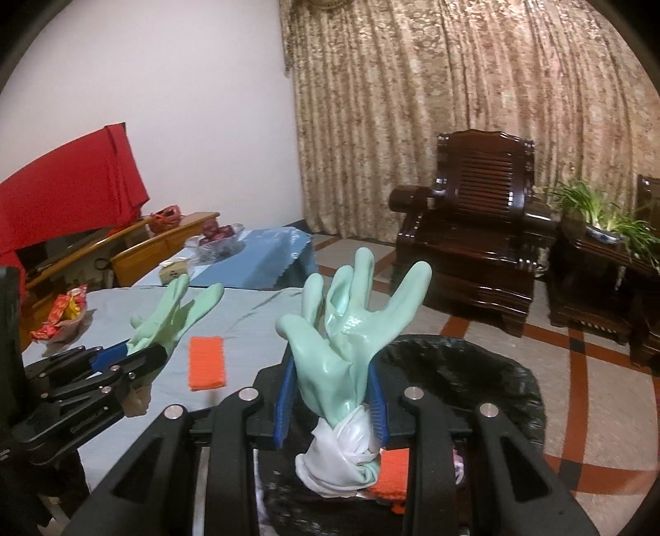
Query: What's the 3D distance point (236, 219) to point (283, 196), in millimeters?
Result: 608 mm
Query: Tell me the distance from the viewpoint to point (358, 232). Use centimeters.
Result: 243.9 cm
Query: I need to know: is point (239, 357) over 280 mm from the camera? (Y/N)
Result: Y
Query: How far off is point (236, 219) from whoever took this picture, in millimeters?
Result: 2114 mm
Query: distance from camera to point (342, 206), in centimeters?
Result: 241.4 cm
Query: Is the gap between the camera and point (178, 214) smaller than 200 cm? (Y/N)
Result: Y
